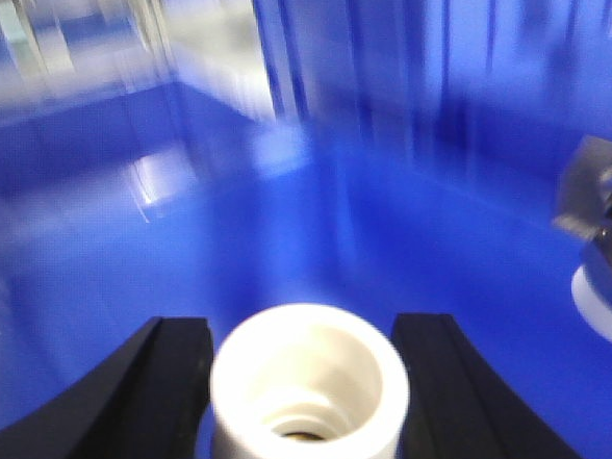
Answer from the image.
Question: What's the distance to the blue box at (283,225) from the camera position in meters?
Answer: About 0.480 m from the camera.

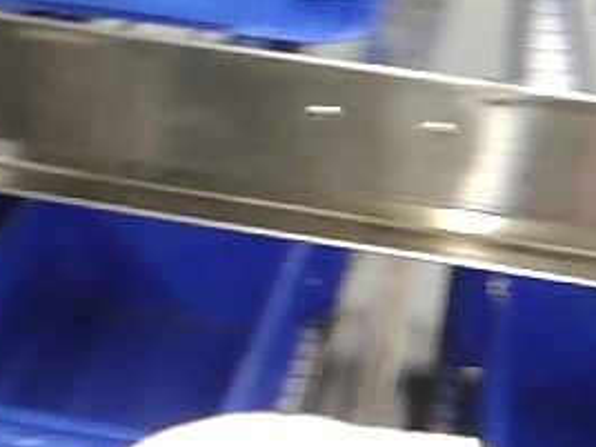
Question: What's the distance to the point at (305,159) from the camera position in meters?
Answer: About 0.556 m from the camera.

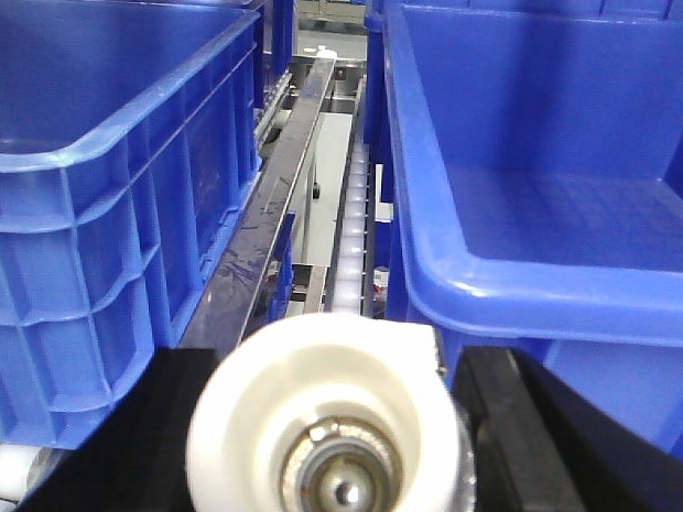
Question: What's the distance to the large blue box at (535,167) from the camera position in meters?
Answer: About 0.616 m from the camera.

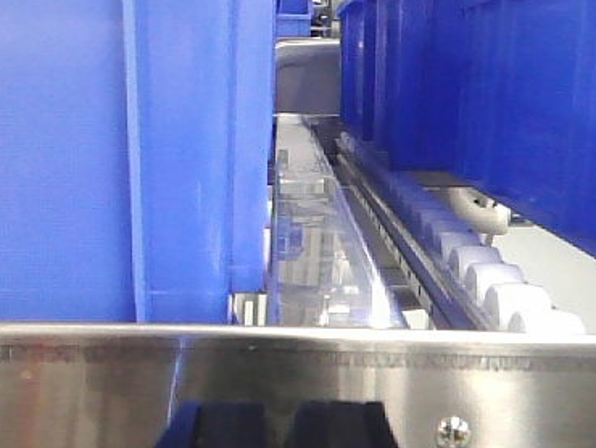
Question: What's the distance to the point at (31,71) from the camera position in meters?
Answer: About 0.228 m from the camera.

